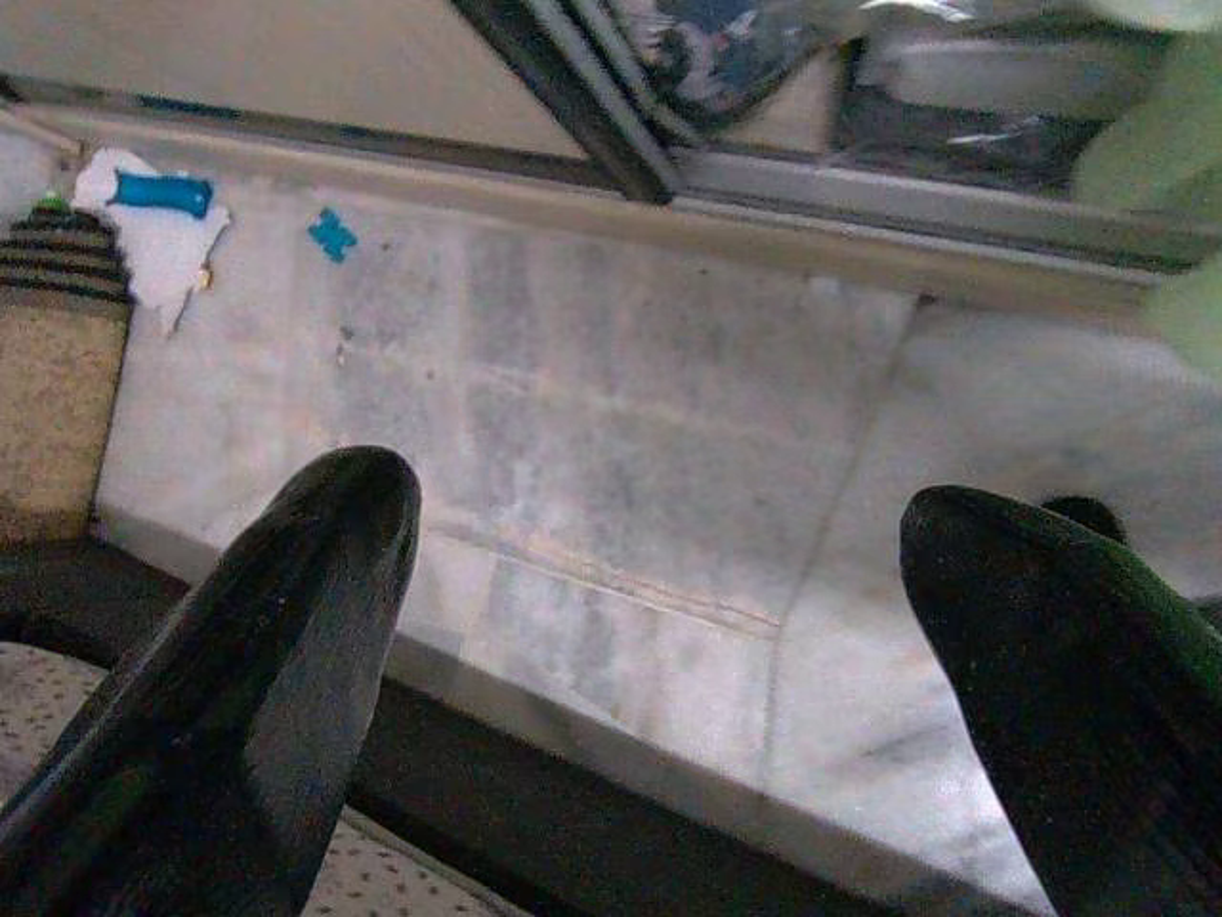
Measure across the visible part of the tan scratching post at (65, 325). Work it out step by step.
Physical span ~ 39.1 cm
Edge pixels: (65, 203), (65, 537)
Apparent span = 537 - 203 = 334 px
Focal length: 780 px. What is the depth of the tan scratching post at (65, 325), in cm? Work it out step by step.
Depth = focal length * physical span / apparent span = 780 * 39.1 / 334 = 91.3 cm
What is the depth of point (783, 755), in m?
0.65
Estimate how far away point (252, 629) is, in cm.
6.3
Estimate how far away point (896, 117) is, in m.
0.53
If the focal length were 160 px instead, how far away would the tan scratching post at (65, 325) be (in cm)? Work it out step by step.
Depth = focal length * physical span / apparent span = 160 * 39.1 / 334 = 18.7 cm
